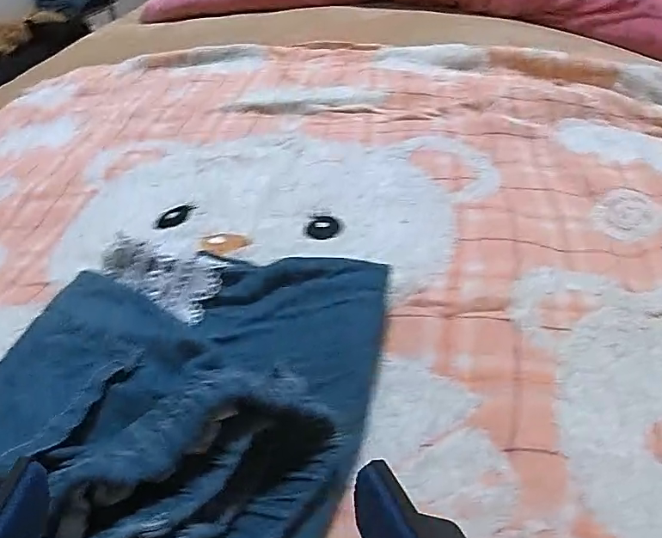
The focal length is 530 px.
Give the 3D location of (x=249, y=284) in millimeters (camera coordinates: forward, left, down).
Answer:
(274, 42, 8)

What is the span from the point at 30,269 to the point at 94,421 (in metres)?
0.22

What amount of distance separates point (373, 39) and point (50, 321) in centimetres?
66.6

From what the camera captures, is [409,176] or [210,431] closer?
[210,431]

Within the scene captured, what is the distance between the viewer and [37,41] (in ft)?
5.23

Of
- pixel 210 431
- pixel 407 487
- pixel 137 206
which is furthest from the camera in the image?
pixel 137 206

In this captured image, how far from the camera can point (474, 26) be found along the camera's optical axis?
2.672 ft

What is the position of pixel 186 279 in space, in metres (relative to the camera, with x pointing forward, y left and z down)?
(0.273, 0.076, 0.005)

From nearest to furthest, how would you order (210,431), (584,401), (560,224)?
(210,431)
(584,401)
(560,224)

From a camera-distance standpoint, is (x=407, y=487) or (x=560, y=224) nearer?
(x=407, y=487)

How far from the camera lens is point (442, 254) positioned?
1.071 ft

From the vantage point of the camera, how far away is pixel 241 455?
0.17 m

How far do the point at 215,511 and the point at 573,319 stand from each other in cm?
21.3

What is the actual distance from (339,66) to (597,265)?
0.42 m

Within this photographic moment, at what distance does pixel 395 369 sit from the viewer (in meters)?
0.26

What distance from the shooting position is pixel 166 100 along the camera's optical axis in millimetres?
590

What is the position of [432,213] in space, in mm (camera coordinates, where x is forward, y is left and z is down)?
(366, -72, -39)

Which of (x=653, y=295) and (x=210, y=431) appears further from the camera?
(x=653, y=295)

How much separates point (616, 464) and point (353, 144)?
0.33 m

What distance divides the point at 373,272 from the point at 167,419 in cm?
14.0

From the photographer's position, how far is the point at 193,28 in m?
0.95

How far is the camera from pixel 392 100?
518mm

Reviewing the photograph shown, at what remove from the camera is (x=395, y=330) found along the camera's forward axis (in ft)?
0.91
